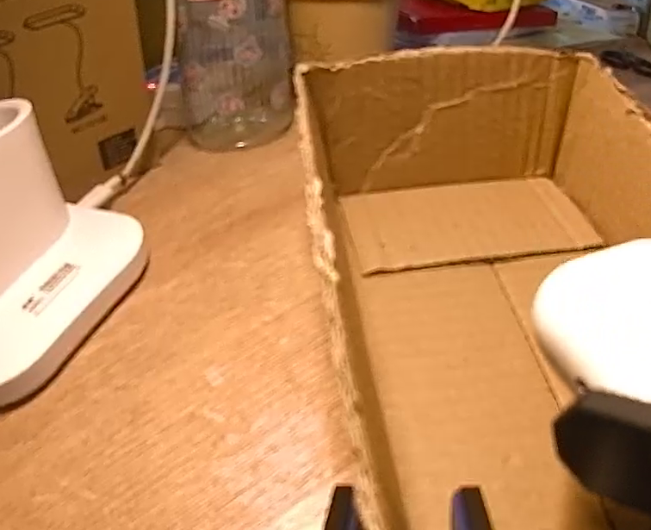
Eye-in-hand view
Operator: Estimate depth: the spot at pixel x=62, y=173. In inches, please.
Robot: 9.8
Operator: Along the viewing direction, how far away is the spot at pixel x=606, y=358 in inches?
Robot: 3.0
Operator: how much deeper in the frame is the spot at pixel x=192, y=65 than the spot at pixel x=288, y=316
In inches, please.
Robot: 2.9
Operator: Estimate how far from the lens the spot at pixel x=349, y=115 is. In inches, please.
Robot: 8.3
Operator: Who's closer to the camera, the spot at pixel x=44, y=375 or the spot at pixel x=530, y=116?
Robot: spot at pixel x=44, y=375
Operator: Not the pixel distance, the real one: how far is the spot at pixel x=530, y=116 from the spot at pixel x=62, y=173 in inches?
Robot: 8.9
